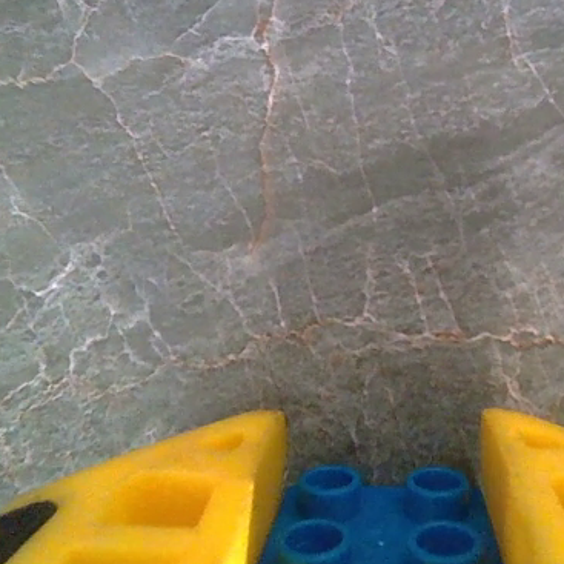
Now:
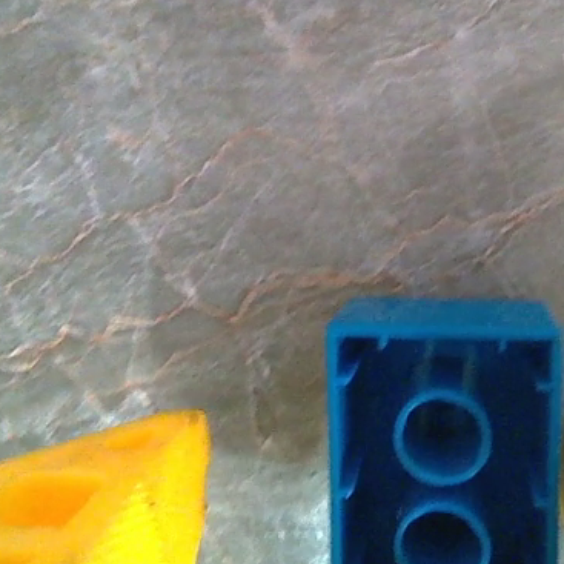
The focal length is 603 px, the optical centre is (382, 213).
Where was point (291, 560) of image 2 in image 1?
out of view
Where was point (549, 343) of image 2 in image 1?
moved
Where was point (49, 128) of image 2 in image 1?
hidden
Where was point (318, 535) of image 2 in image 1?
out of view
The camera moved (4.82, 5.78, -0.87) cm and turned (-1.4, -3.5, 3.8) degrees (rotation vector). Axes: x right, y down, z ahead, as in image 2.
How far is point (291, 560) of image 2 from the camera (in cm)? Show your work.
Match in image 1: out of view, so can't triangulate
Depth ~ 10.9 cm
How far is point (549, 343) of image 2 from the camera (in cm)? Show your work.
Match in image 1: it moved, so can't triangulate
Depth ~ 7.9 cm
